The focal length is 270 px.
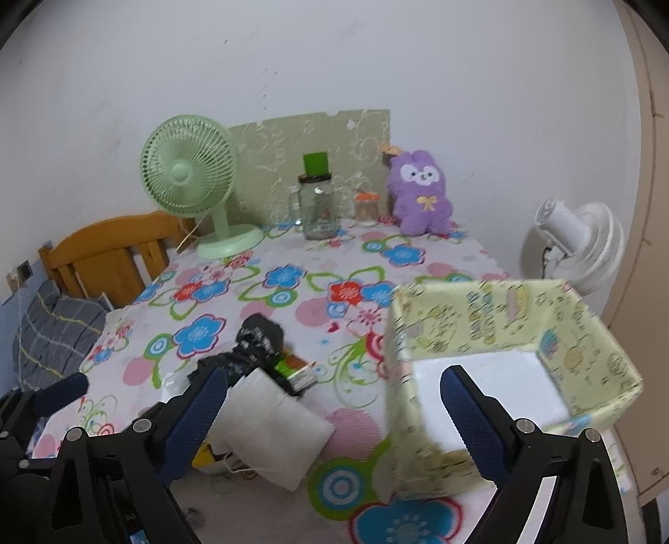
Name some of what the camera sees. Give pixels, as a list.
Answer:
- beige door (665, 209)

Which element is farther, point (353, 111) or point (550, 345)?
point (353, 111)

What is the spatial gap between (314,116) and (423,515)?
732mm

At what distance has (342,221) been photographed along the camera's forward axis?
696 millimetres

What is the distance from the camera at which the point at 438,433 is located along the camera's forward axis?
0.190 m

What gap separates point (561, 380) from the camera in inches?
7.52

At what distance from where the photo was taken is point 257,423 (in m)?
0.180

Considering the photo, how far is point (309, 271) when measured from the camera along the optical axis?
0.474 metres

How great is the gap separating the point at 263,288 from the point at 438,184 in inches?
17.05

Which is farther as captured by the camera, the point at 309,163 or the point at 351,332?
the point at 309,163

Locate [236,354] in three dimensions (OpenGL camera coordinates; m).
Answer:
(-0.093, -0.076, -0.239)

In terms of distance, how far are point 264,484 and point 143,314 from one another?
1.247 feet

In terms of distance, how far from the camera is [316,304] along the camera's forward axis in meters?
0.387

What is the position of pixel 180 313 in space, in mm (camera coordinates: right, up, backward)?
(-256, -64, -400)

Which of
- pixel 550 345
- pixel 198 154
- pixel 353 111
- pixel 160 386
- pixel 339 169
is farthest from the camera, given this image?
pixel 339 169

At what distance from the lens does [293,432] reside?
0.187m

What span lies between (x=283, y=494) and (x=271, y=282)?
1.113 feet

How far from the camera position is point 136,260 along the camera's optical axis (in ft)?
2.524
